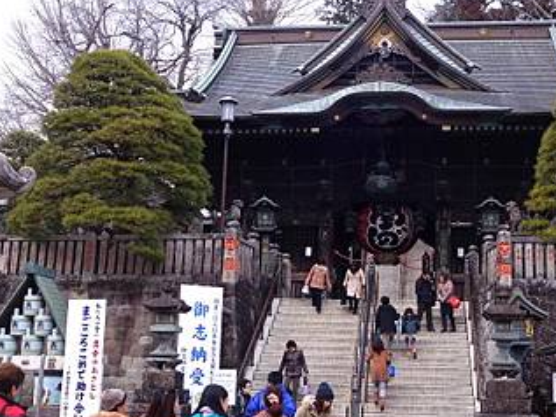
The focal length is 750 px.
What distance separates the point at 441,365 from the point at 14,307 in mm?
8536

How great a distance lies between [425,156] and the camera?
74.7 feet

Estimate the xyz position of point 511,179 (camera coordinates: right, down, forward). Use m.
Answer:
(6.94, -0.86, 21.93)

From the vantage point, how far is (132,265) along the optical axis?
18481 mm

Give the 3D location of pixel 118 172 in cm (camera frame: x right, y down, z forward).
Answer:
(-358, -82, 1740)

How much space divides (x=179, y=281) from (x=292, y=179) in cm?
653

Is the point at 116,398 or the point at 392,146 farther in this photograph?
the point at 392,146

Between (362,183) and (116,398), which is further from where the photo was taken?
(362,183)

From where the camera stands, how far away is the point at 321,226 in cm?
2312

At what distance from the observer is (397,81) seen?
23.1 meters

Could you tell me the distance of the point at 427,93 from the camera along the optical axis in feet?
72.1

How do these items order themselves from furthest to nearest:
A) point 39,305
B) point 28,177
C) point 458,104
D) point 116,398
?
point 458,104 → point 39,305 → point 28,177 → point 116,398

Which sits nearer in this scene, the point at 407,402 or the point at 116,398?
the point at 116,398

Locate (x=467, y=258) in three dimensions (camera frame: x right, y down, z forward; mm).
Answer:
(5109, 1349, 19998)

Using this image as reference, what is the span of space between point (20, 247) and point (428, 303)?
33.2 ft

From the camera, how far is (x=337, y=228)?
2372cm

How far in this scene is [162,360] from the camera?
39.7 feet

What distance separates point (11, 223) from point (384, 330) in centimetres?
908

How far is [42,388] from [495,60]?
19476 mm

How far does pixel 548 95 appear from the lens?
2275cm

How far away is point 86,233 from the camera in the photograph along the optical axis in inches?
754

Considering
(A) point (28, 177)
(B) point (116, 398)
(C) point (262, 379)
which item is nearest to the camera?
(B) point (116, 398)

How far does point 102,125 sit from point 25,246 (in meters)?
3.74
